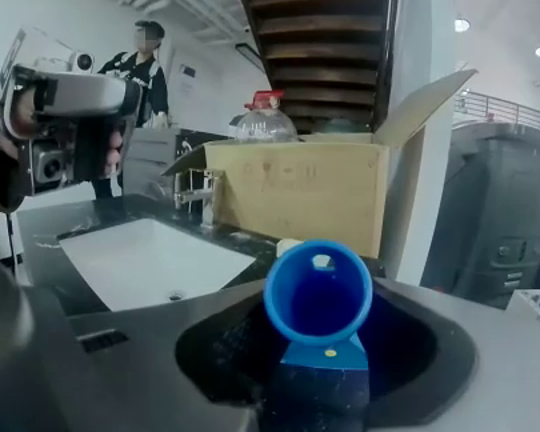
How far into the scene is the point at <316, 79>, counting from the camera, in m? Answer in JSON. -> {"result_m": 1.811}
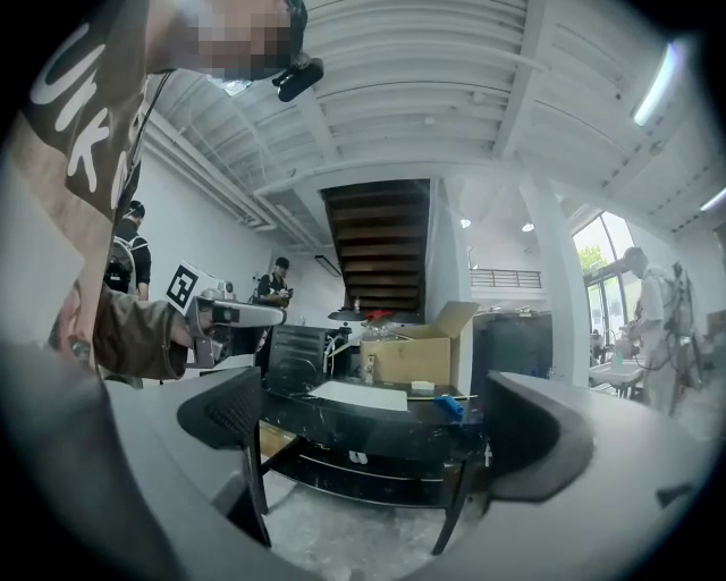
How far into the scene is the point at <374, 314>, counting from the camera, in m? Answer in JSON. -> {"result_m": 1.289}
